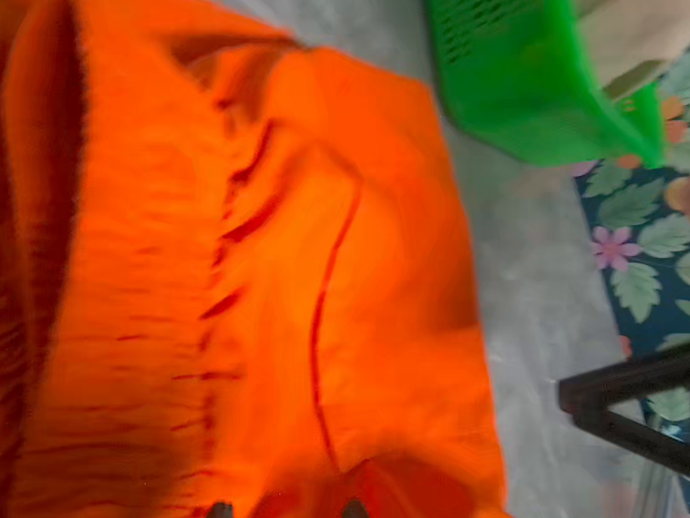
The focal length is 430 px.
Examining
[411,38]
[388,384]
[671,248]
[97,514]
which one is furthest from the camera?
[671,248]

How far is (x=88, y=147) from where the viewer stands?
9.5 cm

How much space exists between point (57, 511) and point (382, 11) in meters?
0.32

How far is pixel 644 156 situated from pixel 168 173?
378mm

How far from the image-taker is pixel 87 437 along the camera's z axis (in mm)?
96

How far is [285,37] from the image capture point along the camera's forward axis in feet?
0.70

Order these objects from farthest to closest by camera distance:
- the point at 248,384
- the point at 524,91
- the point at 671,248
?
the point at 671,248, the point at 524,91, the point at 248,384

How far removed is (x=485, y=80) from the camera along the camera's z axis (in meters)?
0.31

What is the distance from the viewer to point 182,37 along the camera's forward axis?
161 millimetres

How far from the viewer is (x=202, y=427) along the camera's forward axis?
0.12 meters

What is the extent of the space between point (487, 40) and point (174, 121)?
0.849ft

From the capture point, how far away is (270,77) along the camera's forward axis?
152 millimetres

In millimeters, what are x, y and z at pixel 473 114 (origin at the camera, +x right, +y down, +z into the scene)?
(91, -98, 336)

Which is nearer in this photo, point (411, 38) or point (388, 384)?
point (388, 384)

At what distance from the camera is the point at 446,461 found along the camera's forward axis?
8.63 inches

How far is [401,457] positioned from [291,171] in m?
0.13

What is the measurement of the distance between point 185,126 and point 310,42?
0.487 feet

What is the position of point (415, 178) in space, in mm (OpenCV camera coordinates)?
(35, -39, 234)

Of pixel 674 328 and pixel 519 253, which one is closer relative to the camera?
pixel 519 253

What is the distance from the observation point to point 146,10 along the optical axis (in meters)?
0.15

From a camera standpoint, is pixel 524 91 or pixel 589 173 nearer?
pixel 524 91

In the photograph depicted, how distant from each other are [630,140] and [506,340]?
15.3 centimetres

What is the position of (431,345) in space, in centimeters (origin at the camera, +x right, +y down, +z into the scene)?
(4.3, 4.3, 23.1)
